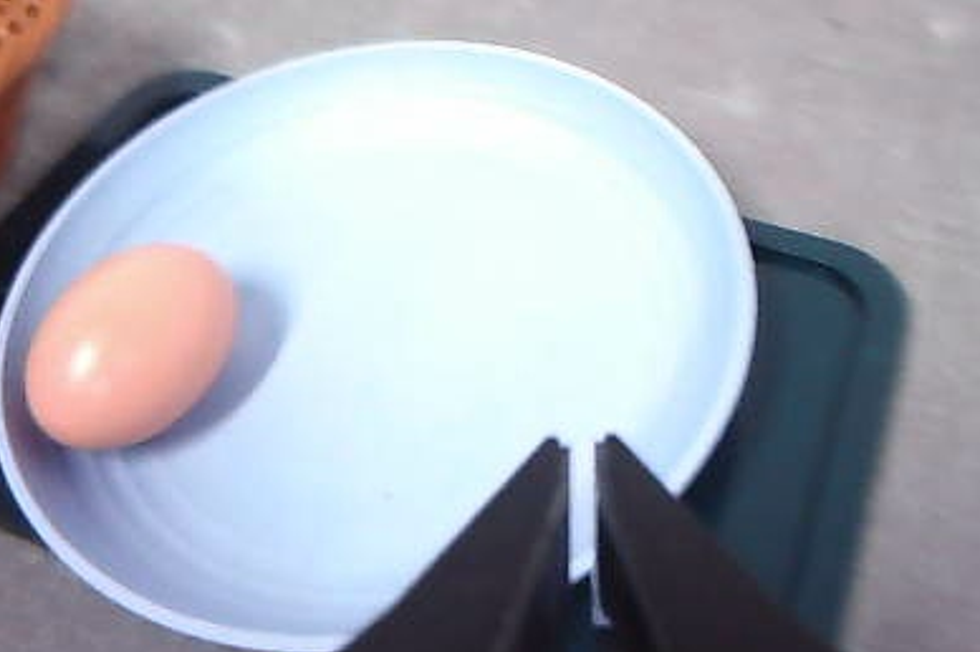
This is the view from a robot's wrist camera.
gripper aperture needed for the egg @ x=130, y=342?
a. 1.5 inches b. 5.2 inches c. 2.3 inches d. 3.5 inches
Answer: c
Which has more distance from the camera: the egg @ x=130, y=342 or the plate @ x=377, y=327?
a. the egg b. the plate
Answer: b
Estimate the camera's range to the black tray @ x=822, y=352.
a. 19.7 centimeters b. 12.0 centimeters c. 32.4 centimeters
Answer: c
